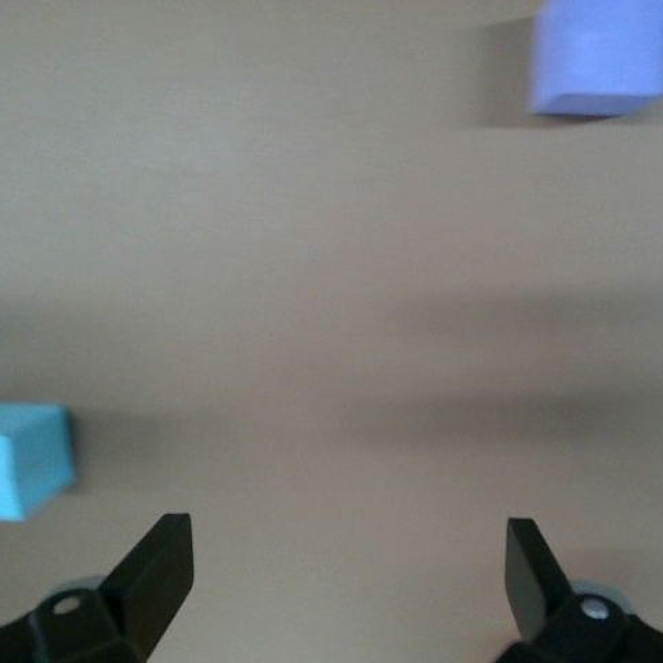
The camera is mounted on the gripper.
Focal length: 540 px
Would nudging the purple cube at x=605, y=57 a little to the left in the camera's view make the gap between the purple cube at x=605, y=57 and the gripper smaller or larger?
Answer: smaller
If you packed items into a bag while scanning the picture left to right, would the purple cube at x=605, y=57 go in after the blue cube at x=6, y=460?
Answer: yes
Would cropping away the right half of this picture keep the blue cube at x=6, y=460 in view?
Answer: yes
